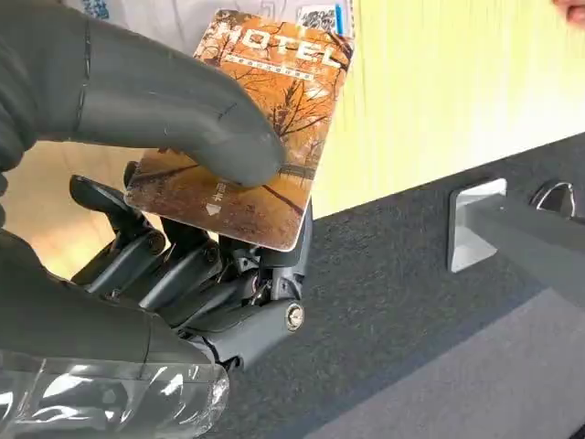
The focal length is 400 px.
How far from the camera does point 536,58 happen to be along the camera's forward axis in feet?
1.032

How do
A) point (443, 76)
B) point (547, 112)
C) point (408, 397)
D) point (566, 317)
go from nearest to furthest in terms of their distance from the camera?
point (443, 76) → point (547, 112) → point (408, 397) → point (566, 317)

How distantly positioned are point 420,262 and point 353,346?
0.396 m

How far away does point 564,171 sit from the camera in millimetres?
1827

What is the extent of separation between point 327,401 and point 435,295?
1.911ft

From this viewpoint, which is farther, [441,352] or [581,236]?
[441,352]

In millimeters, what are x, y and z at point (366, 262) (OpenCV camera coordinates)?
(243, 146, 1334)

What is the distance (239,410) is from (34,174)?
1.238 metres

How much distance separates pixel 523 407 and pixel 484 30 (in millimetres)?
2546

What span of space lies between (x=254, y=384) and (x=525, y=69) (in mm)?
1170

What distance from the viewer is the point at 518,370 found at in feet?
6.878

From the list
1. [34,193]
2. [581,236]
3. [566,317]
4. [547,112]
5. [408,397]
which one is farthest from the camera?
[566,317]

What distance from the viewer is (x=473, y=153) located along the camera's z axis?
0.993 ft

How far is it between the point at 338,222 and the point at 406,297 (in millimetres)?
477

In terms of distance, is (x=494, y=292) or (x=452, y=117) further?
(x=494, y=292)

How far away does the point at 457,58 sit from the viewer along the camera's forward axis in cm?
27.2

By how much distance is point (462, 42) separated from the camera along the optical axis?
270 millimetres

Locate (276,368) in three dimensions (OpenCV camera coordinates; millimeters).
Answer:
(-54, 481, 1269)

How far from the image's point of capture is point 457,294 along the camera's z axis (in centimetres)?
165.2

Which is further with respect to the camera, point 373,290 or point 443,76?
point 373,290

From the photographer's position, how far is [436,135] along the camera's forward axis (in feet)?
0.912

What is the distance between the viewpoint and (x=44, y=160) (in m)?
0.176

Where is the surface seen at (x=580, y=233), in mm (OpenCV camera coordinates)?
(876, 44, 1234)
